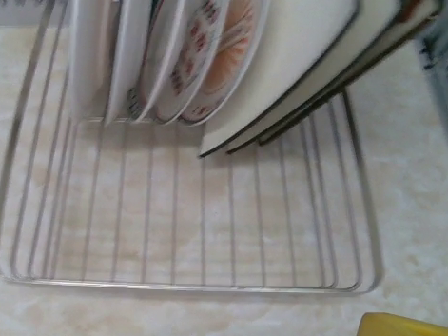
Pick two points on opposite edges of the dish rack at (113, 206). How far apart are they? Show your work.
Actual size ≈ 44.2 cm
Edges: (13, 118), (368, 191)
Size in the image = √((368 - 13)² + (191 - 118)²) = 362 px
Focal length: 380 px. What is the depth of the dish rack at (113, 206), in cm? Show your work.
Distance from the camera = focal length × actual size / size in the image = 380 × 44.2 / 362 = 46.4 cm
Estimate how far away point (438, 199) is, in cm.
42.5
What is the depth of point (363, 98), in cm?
48.5
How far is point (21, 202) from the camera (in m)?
0.431
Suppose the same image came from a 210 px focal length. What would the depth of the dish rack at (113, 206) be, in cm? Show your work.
Distance from the camera = focal length × actual size / size in the image = 210 × 44.2 / 362 = 25.6 cm
